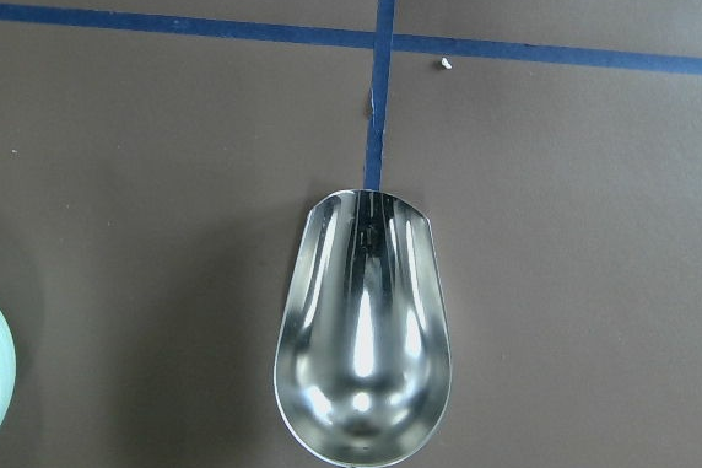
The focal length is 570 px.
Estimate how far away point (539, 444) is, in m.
0.353
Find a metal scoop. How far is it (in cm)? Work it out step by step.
Location: (362, 364)
Endpoints: (280, 331), (447, 331)
Size in pixels = 447 - 280 = 167 px
True size ≈ 9.5 cm
Distance from the camera = focal length · true size / size in pixels = 570 · 9.5 / 167 = 32.4 cm
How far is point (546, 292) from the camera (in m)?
0.349
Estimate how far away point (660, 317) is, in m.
0.352
